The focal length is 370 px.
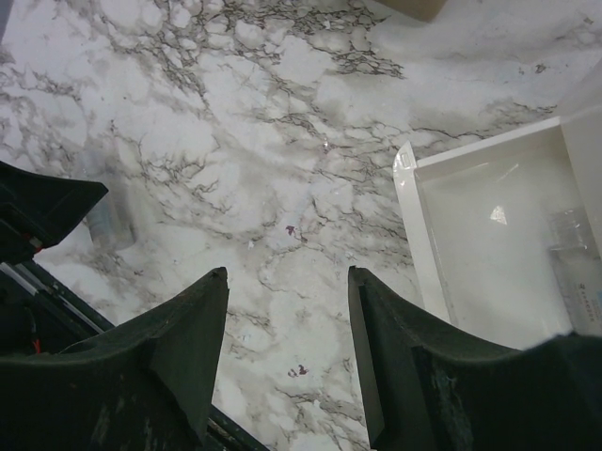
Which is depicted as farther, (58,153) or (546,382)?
(58,153)

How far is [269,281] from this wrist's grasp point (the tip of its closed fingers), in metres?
0.223

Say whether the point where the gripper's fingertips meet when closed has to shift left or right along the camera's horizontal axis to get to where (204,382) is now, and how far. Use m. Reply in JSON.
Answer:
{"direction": "left", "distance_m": 0.025}

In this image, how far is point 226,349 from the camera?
0.386 meters

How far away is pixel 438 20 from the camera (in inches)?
12.16

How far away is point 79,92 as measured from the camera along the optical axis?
46.1 centimetres

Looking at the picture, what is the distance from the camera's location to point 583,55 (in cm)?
27.3

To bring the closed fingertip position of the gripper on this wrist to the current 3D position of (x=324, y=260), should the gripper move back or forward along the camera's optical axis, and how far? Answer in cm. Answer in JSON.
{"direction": "forward", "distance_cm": 19.8}

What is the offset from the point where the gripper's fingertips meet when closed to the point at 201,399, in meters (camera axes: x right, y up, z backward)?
(-0.025, -0.032, 0.039)

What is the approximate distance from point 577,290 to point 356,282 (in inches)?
8.80

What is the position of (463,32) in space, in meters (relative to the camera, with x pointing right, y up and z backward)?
(0.132, 0.163, -0.302)

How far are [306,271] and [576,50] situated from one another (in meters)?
0.280

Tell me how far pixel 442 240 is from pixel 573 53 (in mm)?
170

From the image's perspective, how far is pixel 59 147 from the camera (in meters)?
0.474

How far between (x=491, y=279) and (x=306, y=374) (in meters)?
0.189

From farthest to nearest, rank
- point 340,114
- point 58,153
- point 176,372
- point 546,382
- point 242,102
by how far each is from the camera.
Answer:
point 58,153, point 242,102, point 340,114, point 176,372, point 546,382

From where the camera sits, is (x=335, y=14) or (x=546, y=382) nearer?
(x=546, y=382)

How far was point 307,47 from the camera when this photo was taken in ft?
1.154

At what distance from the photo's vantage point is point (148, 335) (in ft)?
0.268

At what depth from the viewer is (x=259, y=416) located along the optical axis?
0.374m

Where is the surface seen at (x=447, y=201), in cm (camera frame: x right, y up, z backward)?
(12.0, 2.2, -30.8)

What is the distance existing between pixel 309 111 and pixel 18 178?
10.28 inches

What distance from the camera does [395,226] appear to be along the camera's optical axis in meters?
0.323

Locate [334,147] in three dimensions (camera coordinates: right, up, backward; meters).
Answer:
(0.028, 0.075, -0.343)

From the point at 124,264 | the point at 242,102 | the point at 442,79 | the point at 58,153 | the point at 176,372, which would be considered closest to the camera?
the point at 176,372

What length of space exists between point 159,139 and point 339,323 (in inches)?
11.12

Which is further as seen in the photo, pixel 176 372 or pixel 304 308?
pixel 304 308
